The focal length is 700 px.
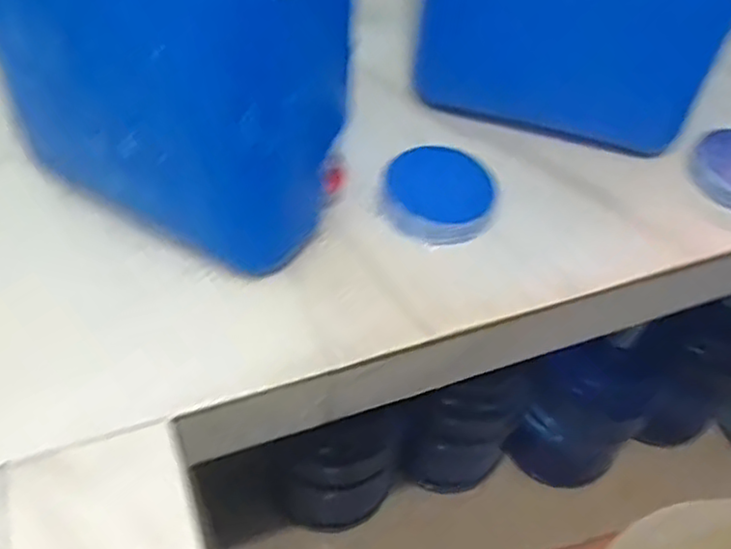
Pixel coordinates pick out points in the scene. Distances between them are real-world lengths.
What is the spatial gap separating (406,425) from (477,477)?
0.294 m

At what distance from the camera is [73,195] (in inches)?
26.00

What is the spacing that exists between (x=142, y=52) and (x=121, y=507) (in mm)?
328

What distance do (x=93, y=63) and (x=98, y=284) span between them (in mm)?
205

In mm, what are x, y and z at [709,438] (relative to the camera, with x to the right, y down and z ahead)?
(766, 366, 1535)

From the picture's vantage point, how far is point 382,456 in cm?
130.1

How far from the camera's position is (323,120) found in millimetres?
619

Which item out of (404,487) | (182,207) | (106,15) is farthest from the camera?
(404,487)

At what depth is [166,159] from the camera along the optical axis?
1.854 feet

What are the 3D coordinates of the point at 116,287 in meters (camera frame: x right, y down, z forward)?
(-0.229, 0.012, 0.649)

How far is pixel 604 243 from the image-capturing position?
732 millimetres

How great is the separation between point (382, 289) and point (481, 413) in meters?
0.668

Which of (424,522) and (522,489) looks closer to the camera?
(424,522)

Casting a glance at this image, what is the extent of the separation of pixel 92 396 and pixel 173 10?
335mm

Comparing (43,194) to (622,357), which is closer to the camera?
(43,194)

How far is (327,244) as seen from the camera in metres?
0.693

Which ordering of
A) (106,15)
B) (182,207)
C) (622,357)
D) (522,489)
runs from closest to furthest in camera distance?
(106,15) < (182,207) < (622,357) < (522,489)

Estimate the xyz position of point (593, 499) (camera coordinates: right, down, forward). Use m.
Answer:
(0.539, 0.532, 1.628)

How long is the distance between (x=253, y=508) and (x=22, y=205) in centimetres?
89.0

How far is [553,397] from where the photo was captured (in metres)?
1.267

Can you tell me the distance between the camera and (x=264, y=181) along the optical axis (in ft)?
1.923

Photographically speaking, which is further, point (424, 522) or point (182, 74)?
point (424, 522)

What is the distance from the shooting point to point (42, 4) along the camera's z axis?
0.515 m
